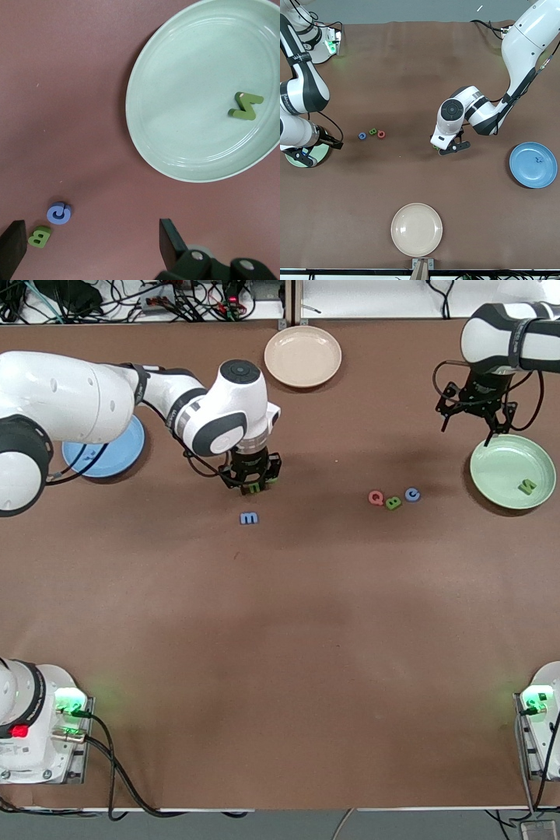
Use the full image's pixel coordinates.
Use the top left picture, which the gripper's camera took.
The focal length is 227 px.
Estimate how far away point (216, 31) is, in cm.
23.4
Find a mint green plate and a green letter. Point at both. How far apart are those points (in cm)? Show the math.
Mint green plate: pixel (194, 105), depth ≈ 26.3 cm
Green letter: pixel (245, 107), depth ≈ 26.1 cm
Difference across the image ≈ 5.9 cm
Depth difference = 26.3 - 26.1 = 0.2 cm
Distance = √(difference across the image² + depth difference²) = √(5.9² + 0.2²) = 5.9 cm
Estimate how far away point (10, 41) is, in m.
0.227
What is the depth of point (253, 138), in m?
0.277
